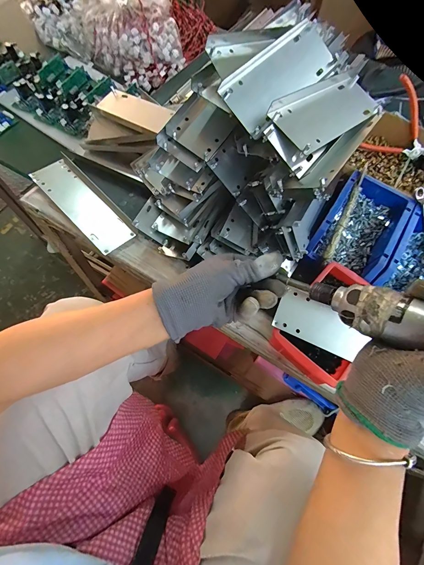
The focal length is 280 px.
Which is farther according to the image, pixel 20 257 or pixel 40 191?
pixel 20 257

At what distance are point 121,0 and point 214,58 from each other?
507mm

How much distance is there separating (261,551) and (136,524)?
19.4 cm

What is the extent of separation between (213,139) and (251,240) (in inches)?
5.49

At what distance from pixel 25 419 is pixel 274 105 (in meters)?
0.463

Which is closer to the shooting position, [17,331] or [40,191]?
[17,331]

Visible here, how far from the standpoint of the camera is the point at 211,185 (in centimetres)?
37.7

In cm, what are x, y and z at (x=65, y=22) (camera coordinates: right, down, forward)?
(-36.4, -64.7, 68.6)

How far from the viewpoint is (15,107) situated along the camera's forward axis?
1.963 ft

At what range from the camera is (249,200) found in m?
0.375

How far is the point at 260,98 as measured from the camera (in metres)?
0.305

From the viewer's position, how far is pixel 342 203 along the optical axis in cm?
40.2

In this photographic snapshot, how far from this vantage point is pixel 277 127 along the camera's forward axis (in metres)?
0.292

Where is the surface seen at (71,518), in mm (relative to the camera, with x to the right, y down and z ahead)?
(-174, 292, 341)

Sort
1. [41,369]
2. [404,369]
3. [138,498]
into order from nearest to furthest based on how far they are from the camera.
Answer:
[404,369], [41,369], [138,498]

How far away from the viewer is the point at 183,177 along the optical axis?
0.382 m

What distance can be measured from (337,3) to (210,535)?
6.436 feet

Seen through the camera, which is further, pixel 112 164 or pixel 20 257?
pixel 20 257

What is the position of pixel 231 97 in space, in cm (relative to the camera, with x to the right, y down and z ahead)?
(2.0, -19.4, 28.9)

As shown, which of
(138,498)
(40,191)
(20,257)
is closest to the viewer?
(138,498)

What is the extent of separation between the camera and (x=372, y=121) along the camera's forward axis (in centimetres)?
34.9

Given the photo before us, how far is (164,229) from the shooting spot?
1.300 feet

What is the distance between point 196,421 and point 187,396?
9.3cm
